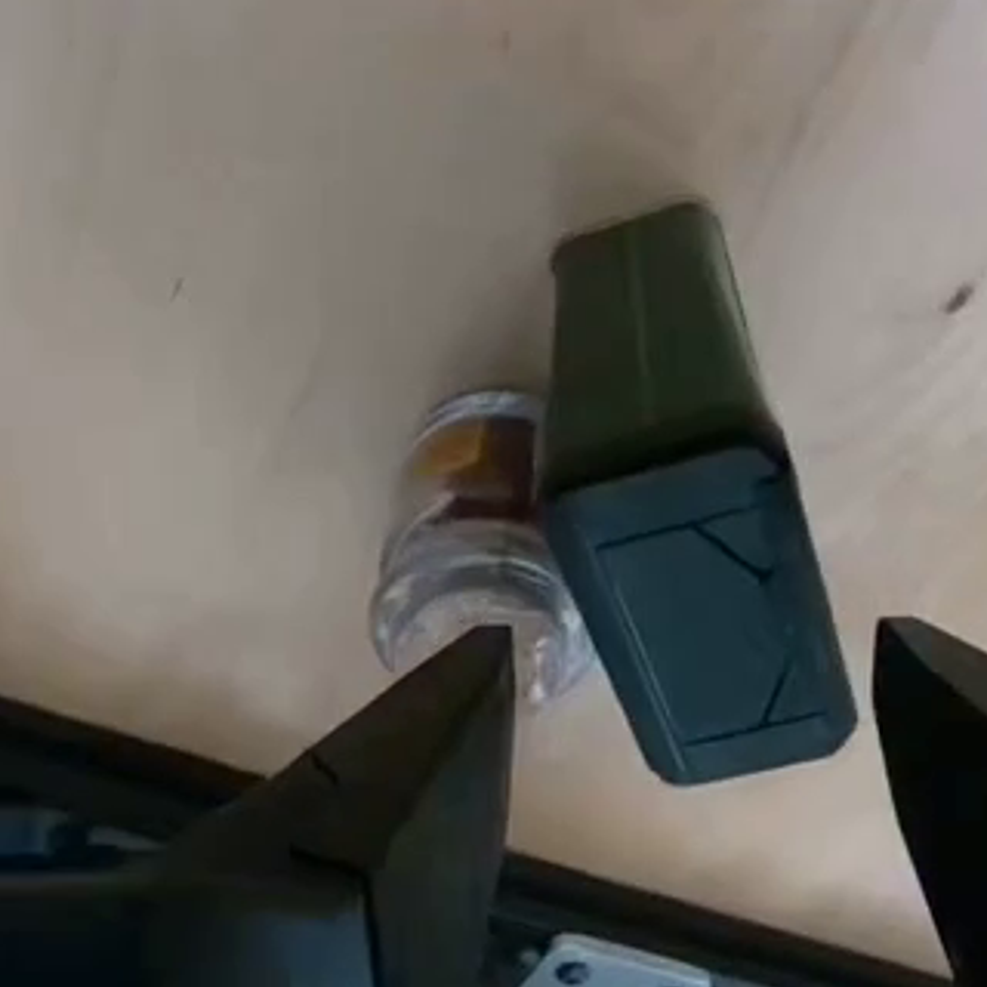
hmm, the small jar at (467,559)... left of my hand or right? left
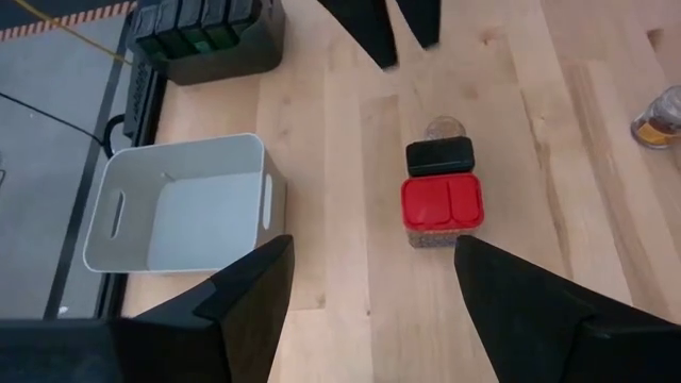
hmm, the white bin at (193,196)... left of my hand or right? left
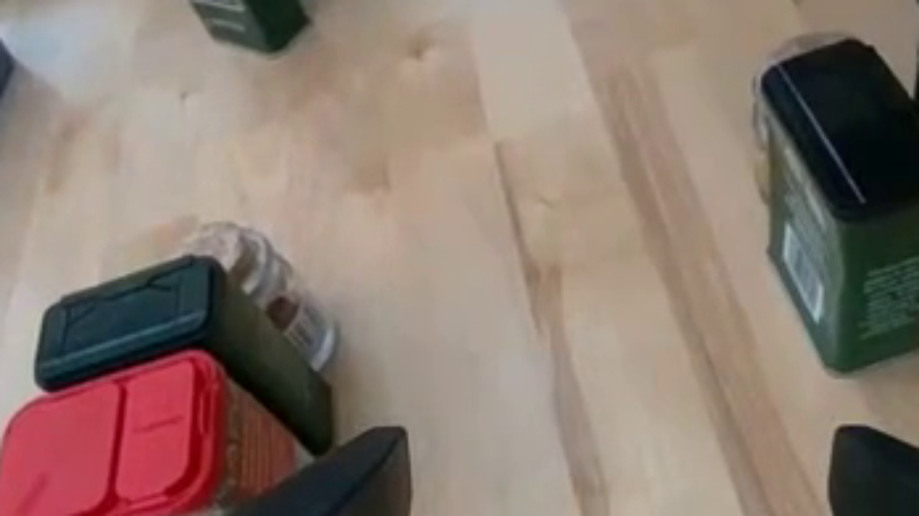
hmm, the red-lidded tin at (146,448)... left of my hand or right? left
